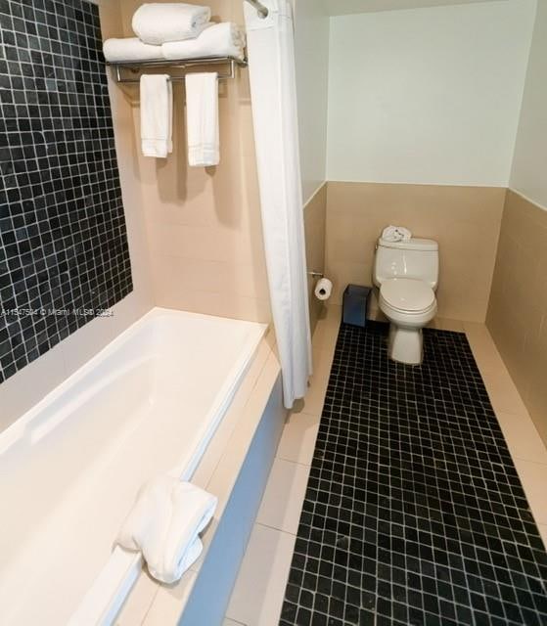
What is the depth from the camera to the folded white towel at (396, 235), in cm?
277.3
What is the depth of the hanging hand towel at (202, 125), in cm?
158.2
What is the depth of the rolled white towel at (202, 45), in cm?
147.7
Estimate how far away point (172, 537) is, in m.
1.037
